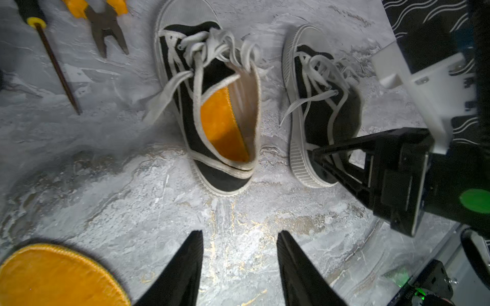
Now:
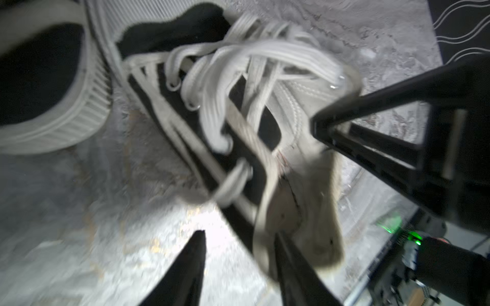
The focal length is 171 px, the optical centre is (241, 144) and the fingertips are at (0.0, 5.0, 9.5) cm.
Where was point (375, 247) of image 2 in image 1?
[386, 296]
